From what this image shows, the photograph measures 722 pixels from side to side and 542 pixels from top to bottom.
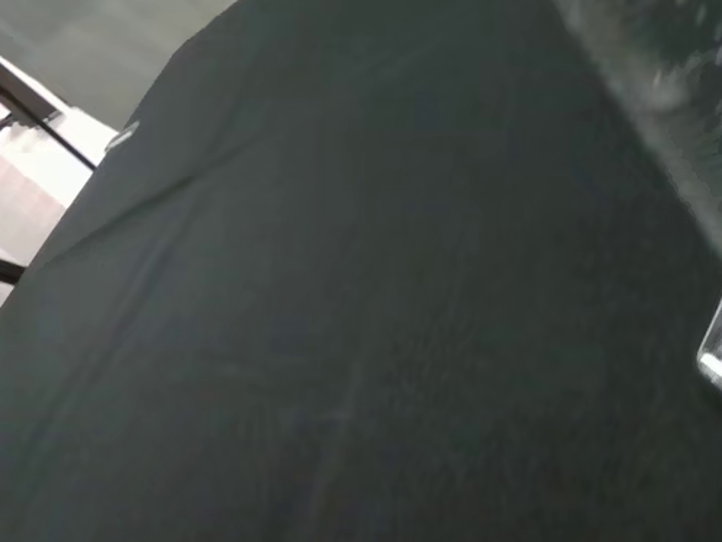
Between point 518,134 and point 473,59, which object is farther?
point 473,59

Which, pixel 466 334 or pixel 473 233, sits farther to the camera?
pixel 473 233

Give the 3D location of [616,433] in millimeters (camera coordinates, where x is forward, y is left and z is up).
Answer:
(227, -66, -42)

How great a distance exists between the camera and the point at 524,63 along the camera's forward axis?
15.53 inches

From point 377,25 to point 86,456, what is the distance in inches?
12.24

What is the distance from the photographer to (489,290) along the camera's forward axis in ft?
0.996

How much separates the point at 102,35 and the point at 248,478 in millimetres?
1375

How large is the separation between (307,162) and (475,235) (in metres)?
0.186

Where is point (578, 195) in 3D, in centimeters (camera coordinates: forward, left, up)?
(30.4, -7.5, 2.6)

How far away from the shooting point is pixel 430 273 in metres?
0.336

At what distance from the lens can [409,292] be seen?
0.338 m

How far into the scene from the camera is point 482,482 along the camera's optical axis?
24.8 centimetres

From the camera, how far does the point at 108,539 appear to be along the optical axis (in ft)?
1.227

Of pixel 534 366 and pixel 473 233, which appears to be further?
pixel 473 233

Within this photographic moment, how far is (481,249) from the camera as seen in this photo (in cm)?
32.3

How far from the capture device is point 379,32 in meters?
0.555

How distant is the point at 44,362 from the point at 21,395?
0.083ft

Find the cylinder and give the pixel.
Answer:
[706, 133]
